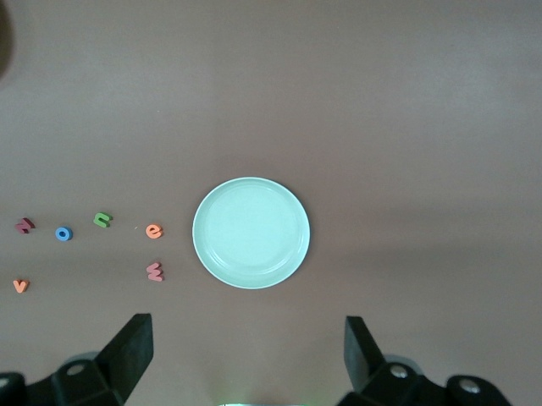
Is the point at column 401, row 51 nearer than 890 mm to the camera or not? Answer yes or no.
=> yes
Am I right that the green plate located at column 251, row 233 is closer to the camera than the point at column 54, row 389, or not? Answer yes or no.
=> no
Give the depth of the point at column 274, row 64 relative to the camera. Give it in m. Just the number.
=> 0.517
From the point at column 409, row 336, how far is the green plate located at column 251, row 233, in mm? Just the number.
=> 358
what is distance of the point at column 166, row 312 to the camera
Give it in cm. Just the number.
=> 61.9
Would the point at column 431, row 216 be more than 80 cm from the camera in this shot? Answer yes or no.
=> no
